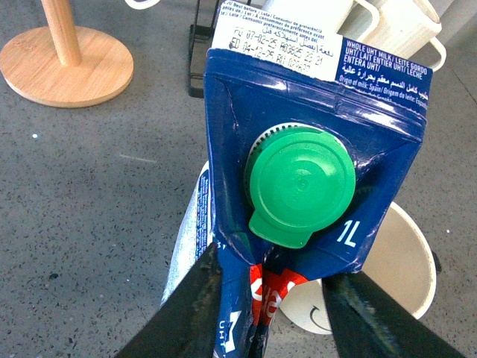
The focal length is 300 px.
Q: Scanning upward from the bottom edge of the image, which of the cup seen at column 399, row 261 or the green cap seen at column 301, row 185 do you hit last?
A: The green cap
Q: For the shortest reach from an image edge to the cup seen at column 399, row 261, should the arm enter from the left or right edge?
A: Right
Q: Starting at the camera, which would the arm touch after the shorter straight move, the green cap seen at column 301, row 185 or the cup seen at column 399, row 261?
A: The green cap
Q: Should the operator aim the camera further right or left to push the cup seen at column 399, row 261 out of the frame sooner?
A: Left
